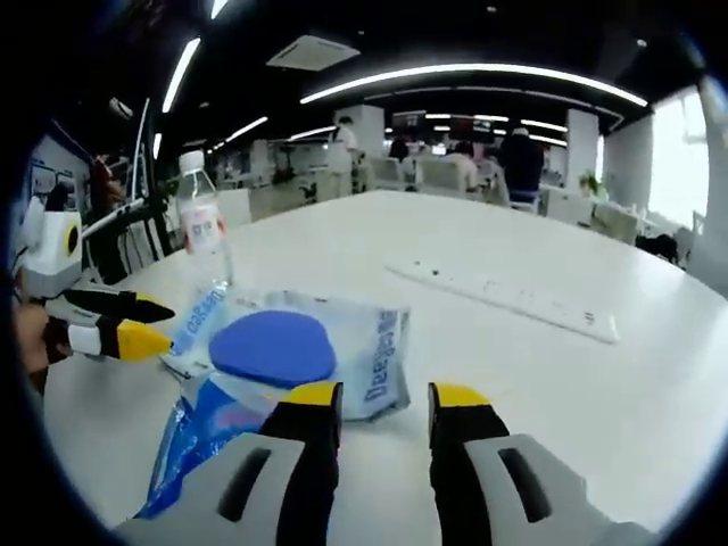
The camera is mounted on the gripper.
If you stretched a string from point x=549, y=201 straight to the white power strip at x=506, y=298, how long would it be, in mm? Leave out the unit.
2714
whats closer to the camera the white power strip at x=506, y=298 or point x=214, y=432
point x=214, y=432
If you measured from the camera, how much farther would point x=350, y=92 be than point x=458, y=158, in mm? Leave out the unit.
2153
